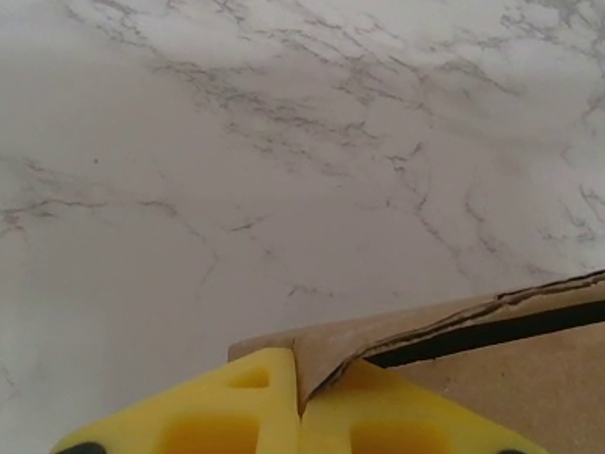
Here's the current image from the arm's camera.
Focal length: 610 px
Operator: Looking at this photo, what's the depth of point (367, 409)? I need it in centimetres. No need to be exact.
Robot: Approx. 7 cm
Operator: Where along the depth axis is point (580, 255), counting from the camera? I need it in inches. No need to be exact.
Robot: Approx. 15 in
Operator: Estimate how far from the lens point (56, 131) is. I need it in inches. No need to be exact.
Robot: Approx. 11 in
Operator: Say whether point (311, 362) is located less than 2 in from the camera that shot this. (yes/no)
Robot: No
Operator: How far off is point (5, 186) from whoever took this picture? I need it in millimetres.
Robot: Approx. 262 mm
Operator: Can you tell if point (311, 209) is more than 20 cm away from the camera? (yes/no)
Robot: Yes
